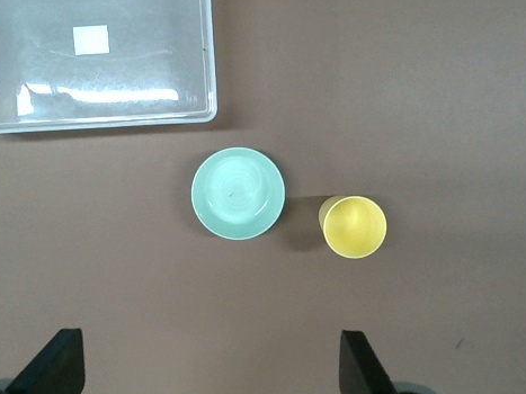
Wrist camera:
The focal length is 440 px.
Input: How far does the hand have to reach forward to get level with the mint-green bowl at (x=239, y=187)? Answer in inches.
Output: It's 17.3in.
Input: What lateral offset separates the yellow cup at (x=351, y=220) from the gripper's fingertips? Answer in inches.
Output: About 6.3in to the right.
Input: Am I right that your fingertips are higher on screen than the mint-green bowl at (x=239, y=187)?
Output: No.
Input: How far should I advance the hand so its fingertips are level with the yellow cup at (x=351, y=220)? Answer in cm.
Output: About 41.8cm along the axis.
